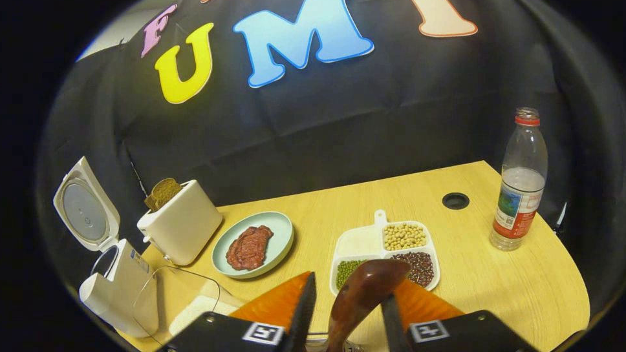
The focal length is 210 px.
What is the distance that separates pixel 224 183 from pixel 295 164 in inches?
11.98

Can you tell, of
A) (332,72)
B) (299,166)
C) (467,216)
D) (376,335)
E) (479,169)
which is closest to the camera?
(376,335)

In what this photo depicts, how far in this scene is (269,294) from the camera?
0.332ft

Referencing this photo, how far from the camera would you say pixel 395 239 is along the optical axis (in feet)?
0.91

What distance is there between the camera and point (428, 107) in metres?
0.39

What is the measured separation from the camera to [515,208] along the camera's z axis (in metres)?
0.14

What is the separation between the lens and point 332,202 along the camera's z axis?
473 millimetres

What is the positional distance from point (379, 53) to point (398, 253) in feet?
1.48

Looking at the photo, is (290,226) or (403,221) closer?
(403,221)

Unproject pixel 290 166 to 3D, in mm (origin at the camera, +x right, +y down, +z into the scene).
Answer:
(-63, -30, 568)

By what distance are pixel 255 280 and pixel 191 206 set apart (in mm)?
292

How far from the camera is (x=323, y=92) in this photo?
0.45 metres

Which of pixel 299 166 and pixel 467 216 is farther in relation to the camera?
pixel 299 166

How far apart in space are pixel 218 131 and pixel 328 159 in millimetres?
365

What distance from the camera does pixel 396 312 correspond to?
7.6 cm

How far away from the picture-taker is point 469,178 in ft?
1.11

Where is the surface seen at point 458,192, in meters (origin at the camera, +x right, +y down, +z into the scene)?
(0.272, 0.032, 0.321)

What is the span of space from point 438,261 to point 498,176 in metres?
0.27

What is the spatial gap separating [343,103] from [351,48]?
15.6 centimetres

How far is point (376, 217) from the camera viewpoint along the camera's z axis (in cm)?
34.3

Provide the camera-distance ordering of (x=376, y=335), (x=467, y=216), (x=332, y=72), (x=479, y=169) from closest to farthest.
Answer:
1. (x=376, y=335)
2. (x=467, y=216)
3. (x=479, y=169)
4. (x=332, y=72)

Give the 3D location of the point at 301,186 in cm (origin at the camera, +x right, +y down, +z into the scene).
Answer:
(-3.2, 3.3, 58.9)

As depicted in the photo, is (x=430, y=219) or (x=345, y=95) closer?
(x=430, y=219)
